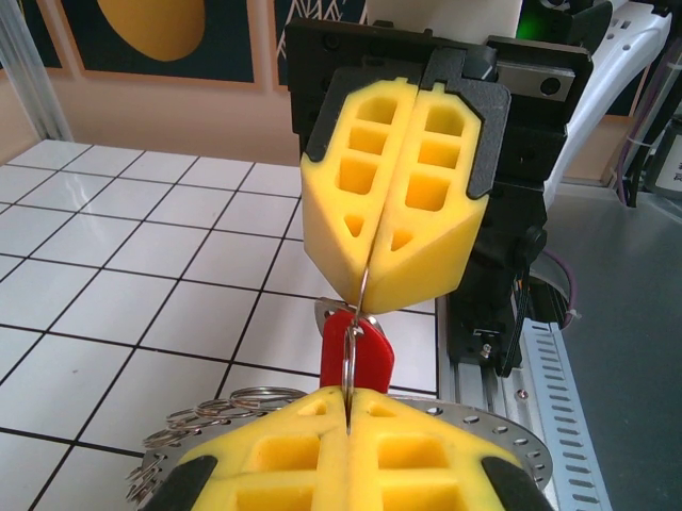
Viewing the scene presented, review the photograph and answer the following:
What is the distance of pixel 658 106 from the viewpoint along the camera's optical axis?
1.945ft

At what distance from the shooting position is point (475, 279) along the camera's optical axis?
430 millimetres

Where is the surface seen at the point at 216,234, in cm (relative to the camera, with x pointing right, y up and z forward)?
(-16.3, 3.1, 56.2)

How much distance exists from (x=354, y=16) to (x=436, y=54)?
567mm

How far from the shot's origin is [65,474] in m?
0.327

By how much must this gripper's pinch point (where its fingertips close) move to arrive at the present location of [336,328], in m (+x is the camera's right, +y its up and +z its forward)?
(-0.002, 0.016, 0.013)

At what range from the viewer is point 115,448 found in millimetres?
343

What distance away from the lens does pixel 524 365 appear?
1.373ft

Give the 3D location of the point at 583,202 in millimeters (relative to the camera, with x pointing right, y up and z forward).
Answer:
(378, 85, 647)

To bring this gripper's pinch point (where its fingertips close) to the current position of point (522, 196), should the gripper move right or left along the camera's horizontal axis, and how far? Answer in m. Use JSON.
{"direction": "right", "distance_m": 0.069}

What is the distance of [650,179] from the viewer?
652mm

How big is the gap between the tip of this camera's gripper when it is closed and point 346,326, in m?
0.020

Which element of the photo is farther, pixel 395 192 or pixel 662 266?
pixel 662 266

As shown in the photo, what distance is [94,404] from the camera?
0.373m

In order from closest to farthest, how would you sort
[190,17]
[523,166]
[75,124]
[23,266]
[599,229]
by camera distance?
[523,166]
[23,266]
[599,229]
[190,17]
[75,124]

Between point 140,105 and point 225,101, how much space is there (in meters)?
0.166

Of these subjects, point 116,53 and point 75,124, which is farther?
point 75,124

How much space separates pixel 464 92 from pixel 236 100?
67.6 cm

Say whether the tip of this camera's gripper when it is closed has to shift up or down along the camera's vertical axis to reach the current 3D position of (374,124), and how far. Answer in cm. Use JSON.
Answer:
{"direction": "up", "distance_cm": 7.2}

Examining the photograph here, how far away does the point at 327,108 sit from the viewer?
4.81 inches

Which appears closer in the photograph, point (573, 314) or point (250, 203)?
point (573, 314)

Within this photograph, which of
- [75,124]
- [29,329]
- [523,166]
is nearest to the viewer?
[523,166]

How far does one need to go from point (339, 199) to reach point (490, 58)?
2.71 inches

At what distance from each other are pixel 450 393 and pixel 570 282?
0.222 metres

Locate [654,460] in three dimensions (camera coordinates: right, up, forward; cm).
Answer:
(26.4, -17.0, 35.0)

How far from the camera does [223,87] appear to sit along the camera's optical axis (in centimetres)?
71.3

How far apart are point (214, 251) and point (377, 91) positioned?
0.446 meters
